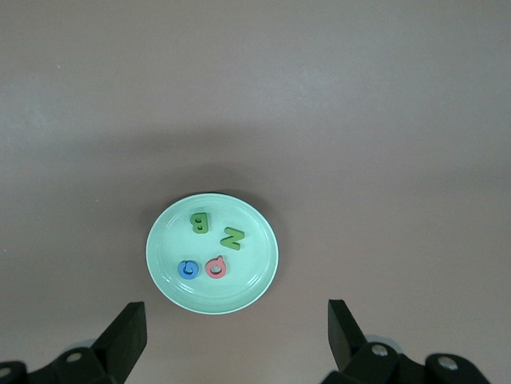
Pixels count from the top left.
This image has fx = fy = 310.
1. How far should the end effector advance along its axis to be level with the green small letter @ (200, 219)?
0.308 m.
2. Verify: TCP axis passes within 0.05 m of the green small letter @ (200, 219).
Nope.
